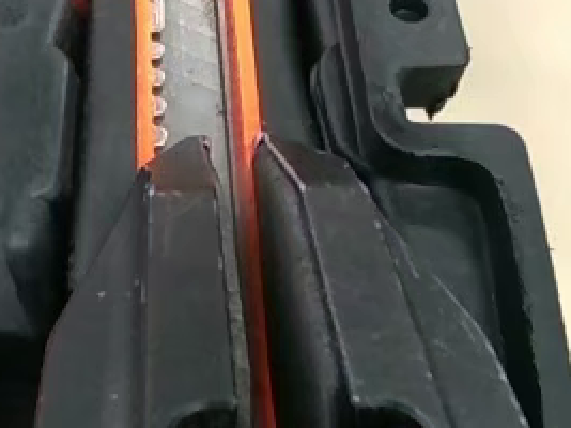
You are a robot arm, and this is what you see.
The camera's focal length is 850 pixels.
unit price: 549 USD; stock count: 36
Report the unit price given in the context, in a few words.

549 USD

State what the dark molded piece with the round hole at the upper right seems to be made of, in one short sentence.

It seems to be made of black plastic.

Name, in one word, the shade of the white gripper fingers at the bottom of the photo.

Black

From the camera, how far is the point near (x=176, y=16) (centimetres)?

Roughly 11.6cm.

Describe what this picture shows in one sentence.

Two dark gripper fingers reach over a long, narrow orange-edged object with a grey middle, which lies in a black molded holder or case on a pale surface.

